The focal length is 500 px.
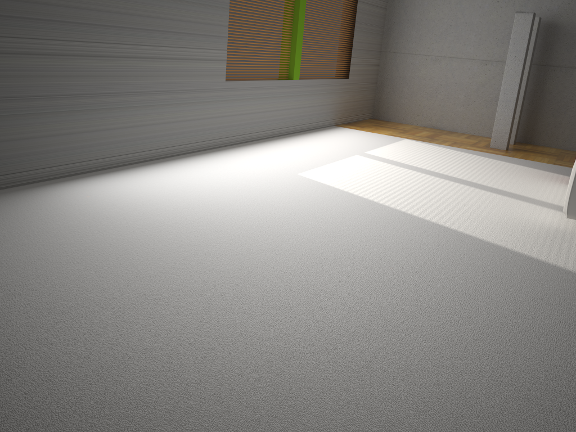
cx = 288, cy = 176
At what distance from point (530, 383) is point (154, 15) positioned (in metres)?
3.57

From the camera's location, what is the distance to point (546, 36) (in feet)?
22.1

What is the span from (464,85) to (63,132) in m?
5.82

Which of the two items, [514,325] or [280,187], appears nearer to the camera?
[514,325]

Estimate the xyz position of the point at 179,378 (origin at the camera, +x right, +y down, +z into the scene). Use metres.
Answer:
(-0.35, 0.65, 1.60)

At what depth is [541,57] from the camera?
22.3 feet

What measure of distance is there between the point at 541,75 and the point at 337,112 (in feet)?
9.30

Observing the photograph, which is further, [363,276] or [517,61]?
[517,61]

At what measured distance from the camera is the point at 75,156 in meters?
3.64

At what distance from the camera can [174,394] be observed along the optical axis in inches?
60.2

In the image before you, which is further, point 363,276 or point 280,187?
point 280,187

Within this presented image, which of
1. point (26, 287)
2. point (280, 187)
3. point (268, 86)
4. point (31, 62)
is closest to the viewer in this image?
point (26, 287)

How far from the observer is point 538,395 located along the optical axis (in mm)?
1676

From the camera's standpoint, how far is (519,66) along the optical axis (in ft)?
20.0

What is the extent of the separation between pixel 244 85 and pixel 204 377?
390 centimetres

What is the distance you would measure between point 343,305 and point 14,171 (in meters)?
2.40

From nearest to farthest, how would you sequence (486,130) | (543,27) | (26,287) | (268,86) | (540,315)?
(26,287), (540,315), (268,86), (543,27), (486,130)

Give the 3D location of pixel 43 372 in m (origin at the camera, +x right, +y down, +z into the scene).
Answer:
(-0.78, 0.62, 1.58)

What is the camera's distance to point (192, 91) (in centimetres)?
453

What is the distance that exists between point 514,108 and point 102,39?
4922 mm

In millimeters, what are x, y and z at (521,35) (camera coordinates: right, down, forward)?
(2830, -1712, 6036)

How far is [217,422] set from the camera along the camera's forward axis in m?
1.43

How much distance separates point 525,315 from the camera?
7.24 ft
